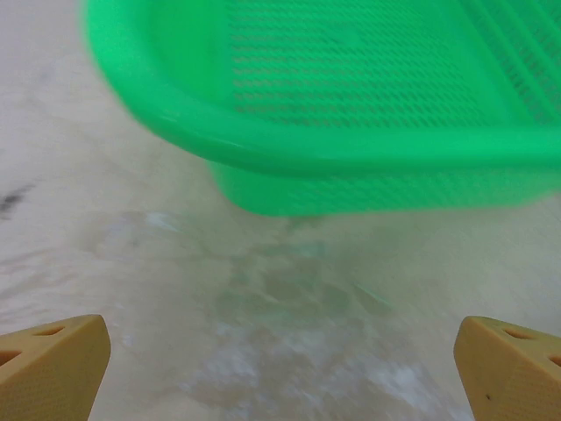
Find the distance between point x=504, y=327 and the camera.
8.3 cm

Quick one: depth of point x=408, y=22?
28.4 cm

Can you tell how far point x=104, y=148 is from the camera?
19.3 cm

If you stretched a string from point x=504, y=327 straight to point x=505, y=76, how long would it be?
22.0 cm

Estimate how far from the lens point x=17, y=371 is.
6.5 cm

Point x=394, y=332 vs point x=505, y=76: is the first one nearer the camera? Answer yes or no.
Yes

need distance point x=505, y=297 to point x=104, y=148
22.9 cm

